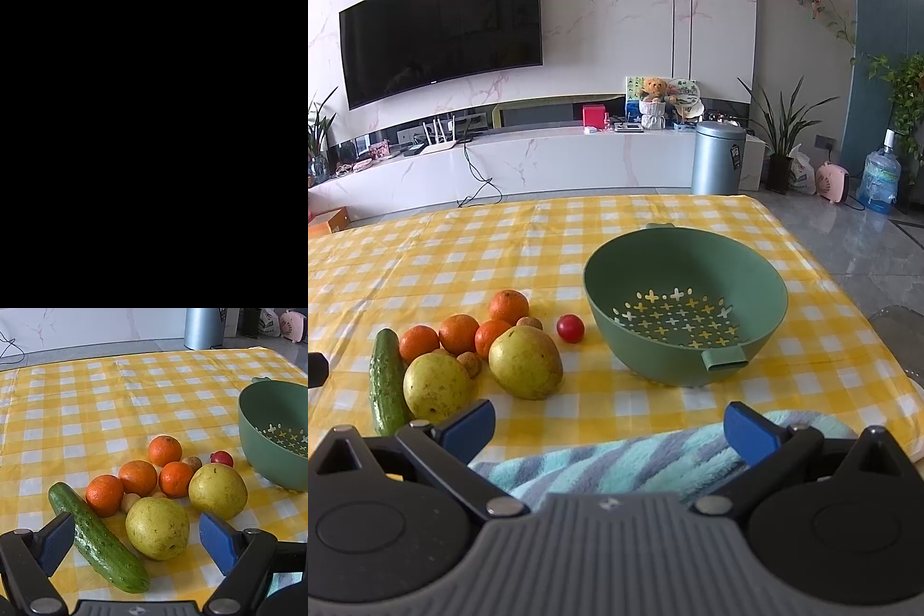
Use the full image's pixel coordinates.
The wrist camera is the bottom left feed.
For a two-finger grasp, how wide is the cucumber located at (98, 538)?
=> About 37 millimetres
How much distance separates the camera from the cucumber located at (98, 538)?
=> About 285 millimetres
